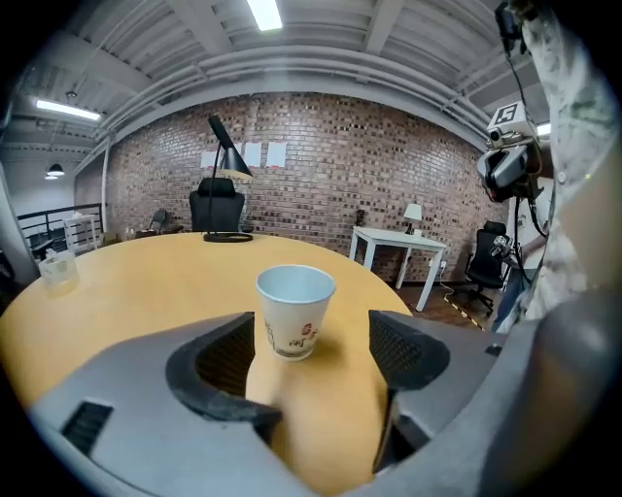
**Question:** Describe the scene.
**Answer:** A gripper reaches toward a paper cup on a rounded yellow-topped table in a room with a brick wall. A black lamp and an office chair are farther back, and a white table stands by the wall. Someone in a light patterned garment is at the right edge.

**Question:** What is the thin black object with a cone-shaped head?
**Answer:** It is a black desk lamp.

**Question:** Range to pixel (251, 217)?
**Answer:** 161.3cm from the camera.

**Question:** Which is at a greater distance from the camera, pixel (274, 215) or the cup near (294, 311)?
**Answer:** That would be pixel (274, 215).

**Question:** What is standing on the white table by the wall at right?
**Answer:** It is a small lamp with a pale shade.

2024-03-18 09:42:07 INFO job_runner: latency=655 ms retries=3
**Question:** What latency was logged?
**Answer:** 655 ms

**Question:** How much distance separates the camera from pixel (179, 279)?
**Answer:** Roughly 23.4cm from the viewpoint.

